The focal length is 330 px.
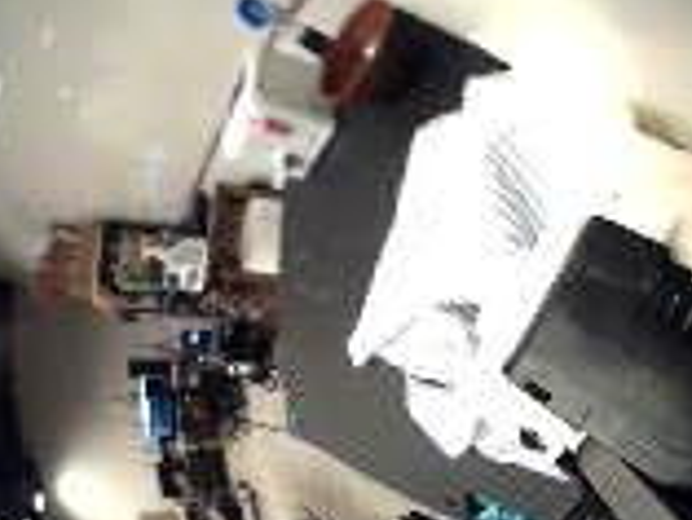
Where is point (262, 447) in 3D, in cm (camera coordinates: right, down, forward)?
(-98.8, 195.6, 332.2)

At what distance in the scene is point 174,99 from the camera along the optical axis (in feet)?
3.259

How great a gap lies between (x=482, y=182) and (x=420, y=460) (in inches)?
13.15

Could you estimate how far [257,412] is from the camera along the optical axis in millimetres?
3459

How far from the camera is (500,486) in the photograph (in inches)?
10.44

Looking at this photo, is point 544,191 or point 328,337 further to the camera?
point 328,337

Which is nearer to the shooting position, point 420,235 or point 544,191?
point 544,191

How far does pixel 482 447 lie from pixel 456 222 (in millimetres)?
227

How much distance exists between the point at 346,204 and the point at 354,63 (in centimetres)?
24.5

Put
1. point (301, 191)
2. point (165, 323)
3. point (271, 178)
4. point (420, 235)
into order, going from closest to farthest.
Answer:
point (420, 235) < point (301, 191) < point (271, 178) < point (165, 323)

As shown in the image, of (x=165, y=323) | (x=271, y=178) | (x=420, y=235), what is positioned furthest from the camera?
(x=165, y=323)

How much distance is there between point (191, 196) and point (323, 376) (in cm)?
149.9

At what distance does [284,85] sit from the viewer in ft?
2.077

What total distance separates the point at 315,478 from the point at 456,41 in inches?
106.68

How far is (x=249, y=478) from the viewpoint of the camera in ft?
12.669

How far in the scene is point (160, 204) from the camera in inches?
72.97

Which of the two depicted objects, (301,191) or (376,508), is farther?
(376,508)

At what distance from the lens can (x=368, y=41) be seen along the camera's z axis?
0.520 m

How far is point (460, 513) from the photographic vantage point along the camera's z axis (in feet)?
0.994

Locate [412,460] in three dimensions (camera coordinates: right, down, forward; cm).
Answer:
(7.3, 25.7, 37.9)

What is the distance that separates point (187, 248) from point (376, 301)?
1159 millimetres

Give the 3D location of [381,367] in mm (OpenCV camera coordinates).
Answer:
(45, 149, 449)

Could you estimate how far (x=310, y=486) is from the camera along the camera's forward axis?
232.4 centimetres
